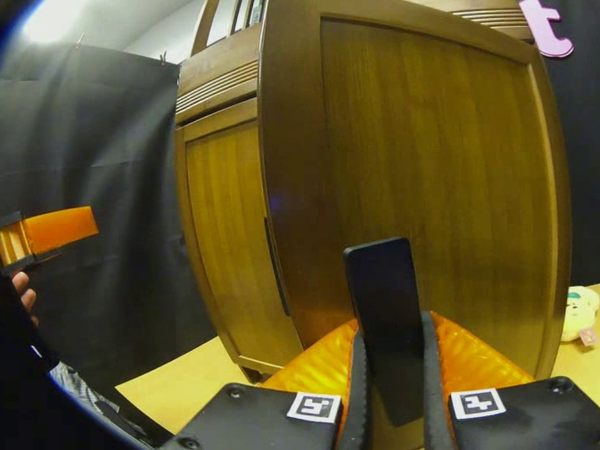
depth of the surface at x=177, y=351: 1188 mm
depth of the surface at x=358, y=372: 93 mm
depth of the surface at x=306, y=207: 147 mm
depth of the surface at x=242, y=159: 395 mm
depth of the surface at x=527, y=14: 465 mm
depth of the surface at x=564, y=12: 367 mm
